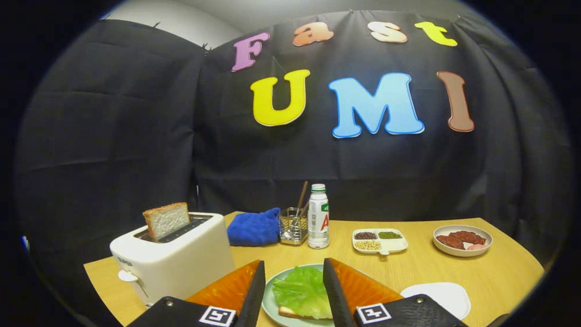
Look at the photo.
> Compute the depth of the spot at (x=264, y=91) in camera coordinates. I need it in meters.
0.897 meters
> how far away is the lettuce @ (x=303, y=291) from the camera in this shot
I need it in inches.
9.6 inches
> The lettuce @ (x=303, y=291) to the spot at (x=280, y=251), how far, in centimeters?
24.5 centimeters
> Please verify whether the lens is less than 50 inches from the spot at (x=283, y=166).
Yes
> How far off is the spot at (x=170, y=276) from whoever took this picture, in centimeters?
16.1 centimeters
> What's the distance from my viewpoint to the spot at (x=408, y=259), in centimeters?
35.4 centimeters
